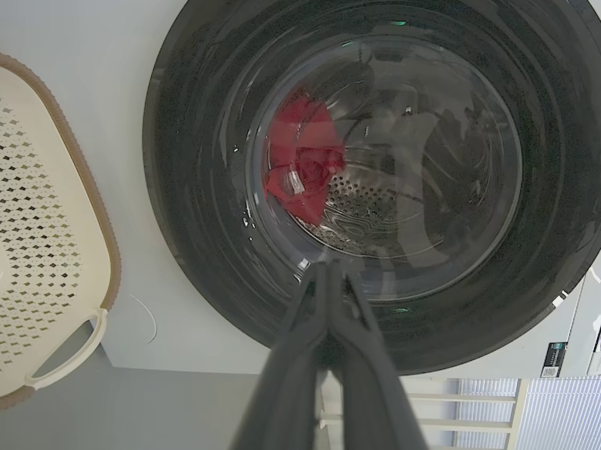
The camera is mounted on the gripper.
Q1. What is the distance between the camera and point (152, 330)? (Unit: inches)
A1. 21.7 inches

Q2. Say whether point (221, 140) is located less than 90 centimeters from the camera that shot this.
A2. yep

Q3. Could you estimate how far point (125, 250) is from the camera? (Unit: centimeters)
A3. 48.9 centimeters

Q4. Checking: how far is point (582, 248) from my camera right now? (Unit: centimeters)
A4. 32.8 centimeters

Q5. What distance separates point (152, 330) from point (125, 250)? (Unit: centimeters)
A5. 13.2 centimeters

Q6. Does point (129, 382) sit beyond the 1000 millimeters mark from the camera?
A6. nope

